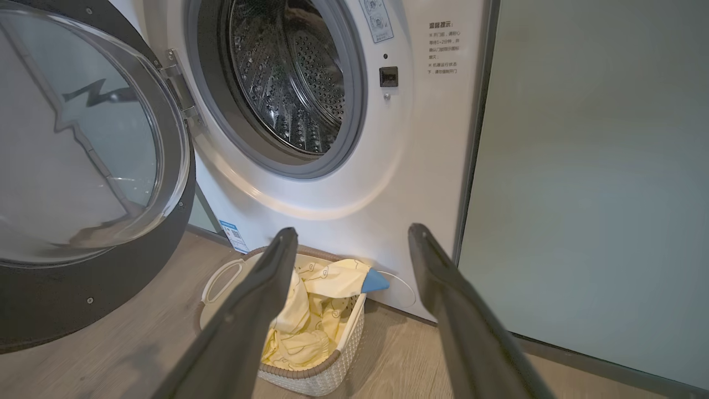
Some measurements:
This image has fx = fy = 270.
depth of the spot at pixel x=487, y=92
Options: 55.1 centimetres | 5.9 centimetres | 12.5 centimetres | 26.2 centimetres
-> 26.2 centimetres
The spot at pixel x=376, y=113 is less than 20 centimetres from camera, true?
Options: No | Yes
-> No
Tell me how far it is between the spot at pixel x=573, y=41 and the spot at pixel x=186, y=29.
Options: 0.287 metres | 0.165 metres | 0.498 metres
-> 0.498 metres
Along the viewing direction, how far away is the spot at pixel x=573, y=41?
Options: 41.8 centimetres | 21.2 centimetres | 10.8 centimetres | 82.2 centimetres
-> 21.2 centimetres
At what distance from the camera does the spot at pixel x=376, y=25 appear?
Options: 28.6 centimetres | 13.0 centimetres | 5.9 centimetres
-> 28.6 centimetres
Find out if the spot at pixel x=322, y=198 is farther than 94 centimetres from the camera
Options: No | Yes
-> No
